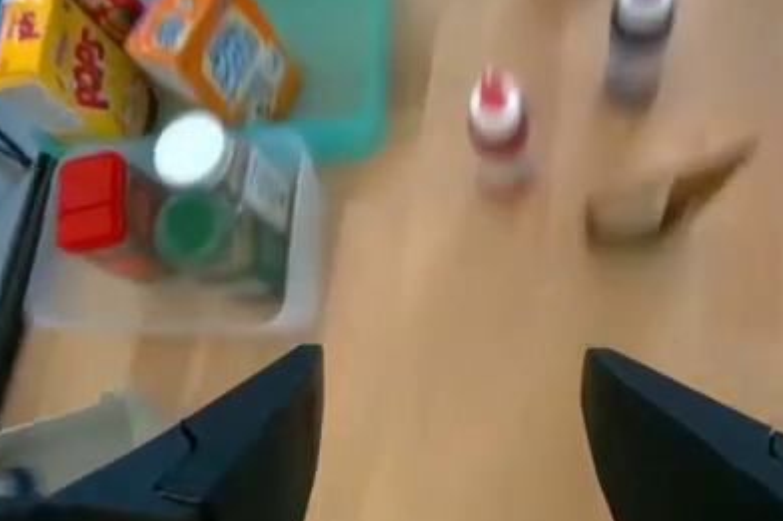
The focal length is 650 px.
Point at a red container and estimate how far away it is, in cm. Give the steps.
Pixel: (108, 194)
Edges: (112, 152), (112, 272)
Apparent span = 272 - 152 = 120 px
Physical span ≈ 8.1 cm
Distance = focal length · physical span / apparent span = 650 · 8.1 / 120 = 43.9 cm
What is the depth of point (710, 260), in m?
0.39
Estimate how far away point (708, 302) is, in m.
0.38
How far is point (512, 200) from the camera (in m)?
0.43
